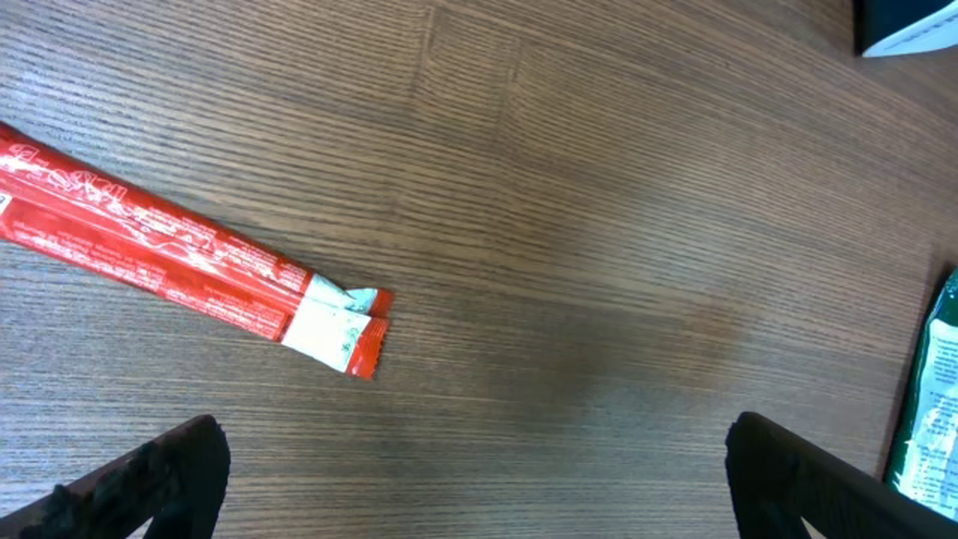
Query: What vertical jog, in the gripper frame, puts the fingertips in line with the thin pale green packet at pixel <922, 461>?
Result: down by 17.2 cm
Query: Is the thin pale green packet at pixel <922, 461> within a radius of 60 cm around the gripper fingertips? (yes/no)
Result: yes
